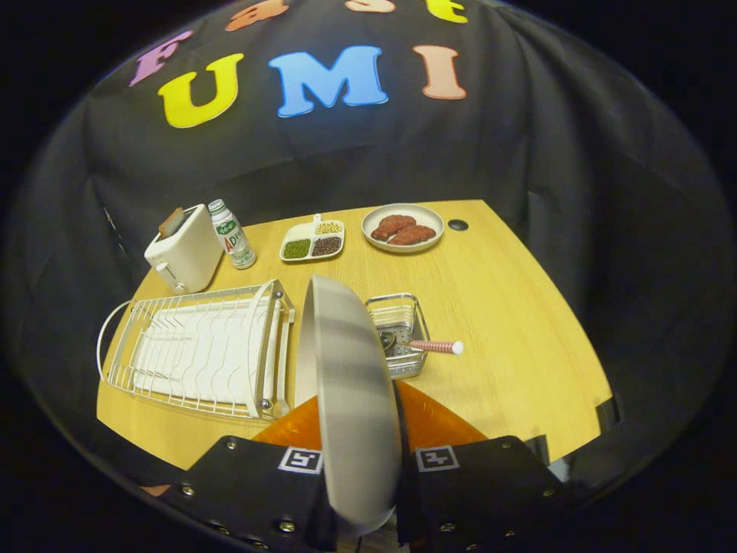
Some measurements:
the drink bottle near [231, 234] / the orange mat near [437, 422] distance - 55.5cm
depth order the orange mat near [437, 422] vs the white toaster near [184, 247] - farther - the white toaster
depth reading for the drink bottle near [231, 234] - 49.2cm
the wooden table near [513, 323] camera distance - 38.4cm
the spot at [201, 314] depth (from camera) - 45.4cm
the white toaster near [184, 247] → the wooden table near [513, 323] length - 67.8cm
